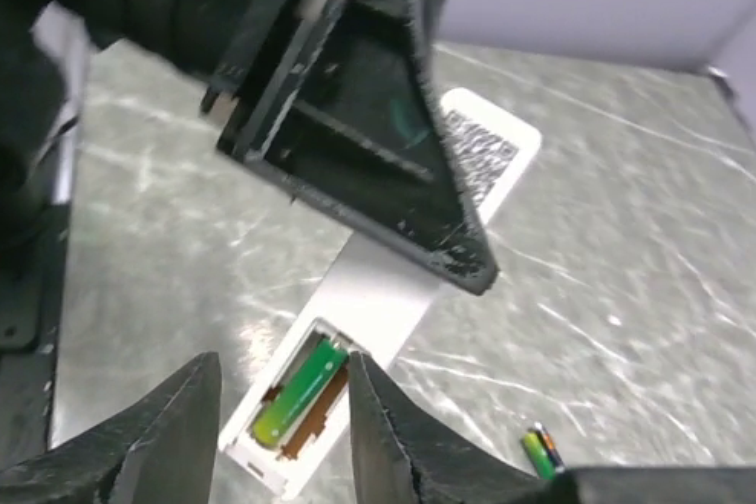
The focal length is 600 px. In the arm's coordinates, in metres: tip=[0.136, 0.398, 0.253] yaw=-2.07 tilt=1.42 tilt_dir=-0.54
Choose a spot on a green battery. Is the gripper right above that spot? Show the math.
Green battery: at (328, 357)
Going straight down, the gripper lands at: (246, 452)
Gap right in the picture ≈ 0.023 m
Gap up in the picture ≈ 0.026 m
Picture right, in the arm's axes = (cos(yaw), sin(yaw)) = (cos(-2.07), sin(-2.07)) = (-0.479, -0.878)
Picture up, in the arm's axes = (-sin(yaw), cos(yaw)) = (0.878, -0.479)
Move = gap right * picture right + gap up * picture up = 0.023 * (-0.479, -0.878) + 0.026 * (0.878, -0.479) = (0.012, -0.033) m
Target = tip + move = (0.136, 0.398) + (0.012, -0.033) = (0.148, 0.365) m
Length of the move = sqrt(0.012^2 + (-0.033)^2) = 0.035 m
Lined up (within 0.02 m)? 0.035 >= 0.02, so no
